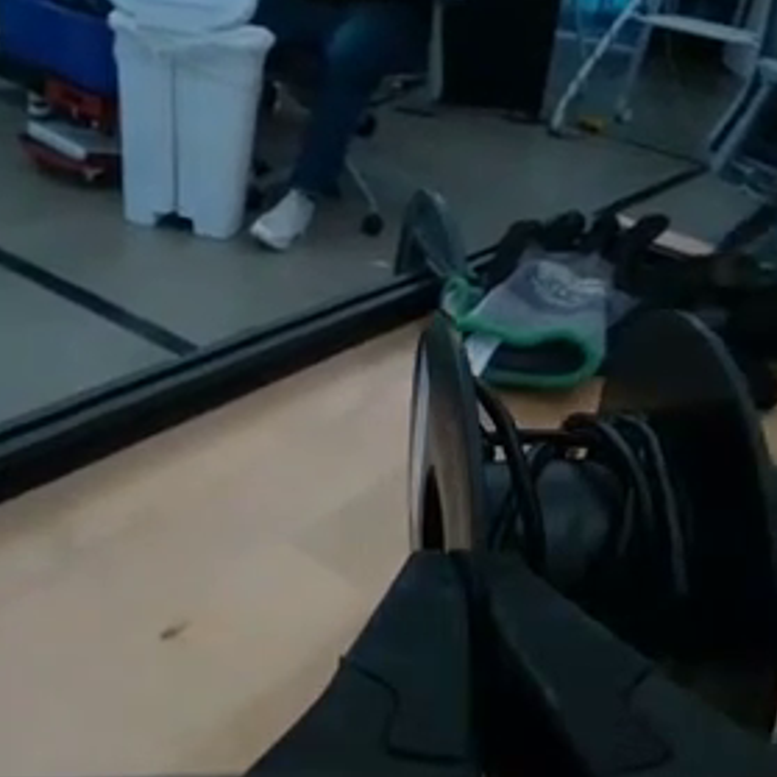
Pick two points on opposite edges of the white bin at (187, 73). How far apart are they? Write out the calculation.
True span ≈ 52.9 cm
Opposite edges: (173, 211), (191, 34)
Span in pixels = √((191 − 173)² + (211 − 34)²) = 178 px
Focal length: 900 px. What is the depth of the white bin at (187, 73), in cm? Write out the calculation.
Depth = focal length × true span ÷ span in pixels = 900 × 52.9 ÷ 178 = 267.5 cm
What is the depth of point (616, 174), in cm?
372.1
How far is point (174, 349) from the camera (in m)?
2.096
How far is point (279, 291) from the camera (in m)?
2.486
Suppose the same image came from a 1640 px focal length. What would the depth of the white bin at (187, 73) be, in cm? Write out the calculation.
Depth = focal length × true span ÷ span in pixels = 1640 × 52.9 ÷ 178 = 487.4 cm
